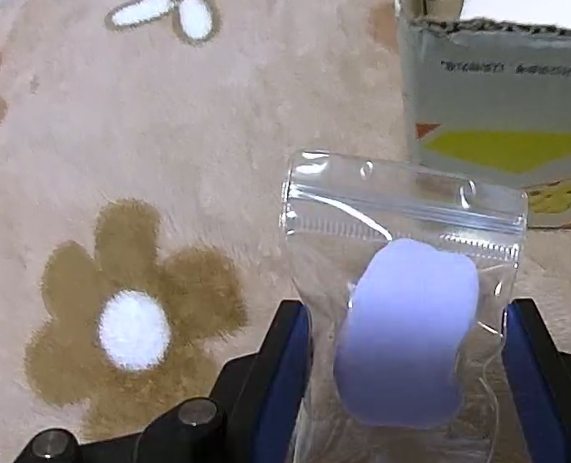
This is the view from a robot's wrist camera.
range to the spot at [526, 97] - 11.9 cm
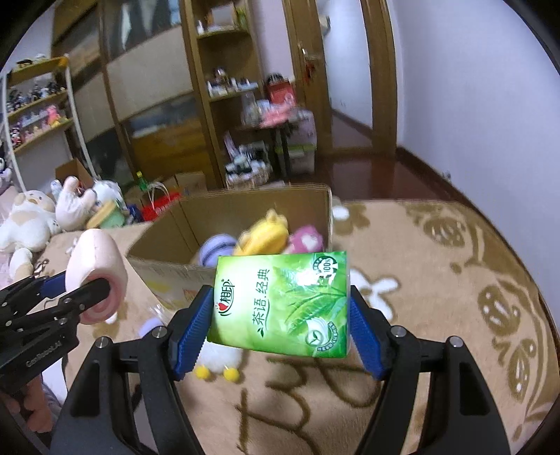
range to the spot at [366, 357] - 7.2 cm
